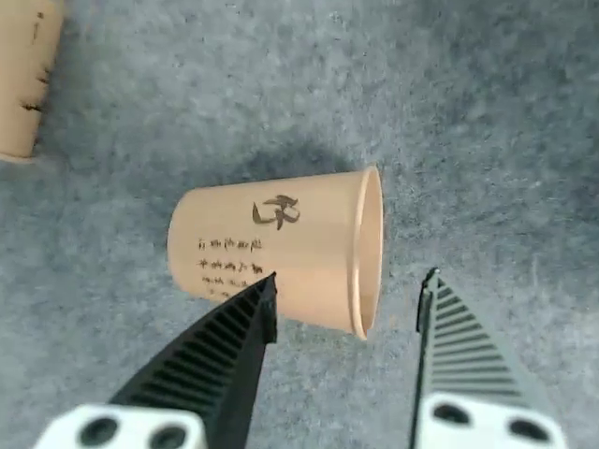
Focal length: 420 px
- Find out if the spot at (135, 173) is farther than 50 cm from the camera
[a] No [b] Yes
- a
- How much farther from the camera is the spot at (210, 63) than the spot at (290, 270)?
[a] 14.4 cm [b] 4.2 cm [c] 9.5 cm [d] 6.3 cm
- d
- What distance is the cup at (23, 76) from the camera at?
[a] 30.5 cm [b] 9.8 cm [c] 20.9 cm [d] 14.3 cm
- c
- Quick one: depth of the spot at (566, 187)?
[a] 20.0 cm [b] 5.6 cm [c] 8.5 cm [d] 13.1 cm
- a
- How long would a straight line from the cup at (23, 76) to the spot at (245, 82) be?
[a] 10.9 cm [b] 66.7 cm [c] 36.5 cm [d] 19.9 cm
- a
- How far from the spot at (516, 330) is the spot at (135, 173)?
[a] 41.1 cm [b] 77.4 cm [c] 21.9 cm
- c
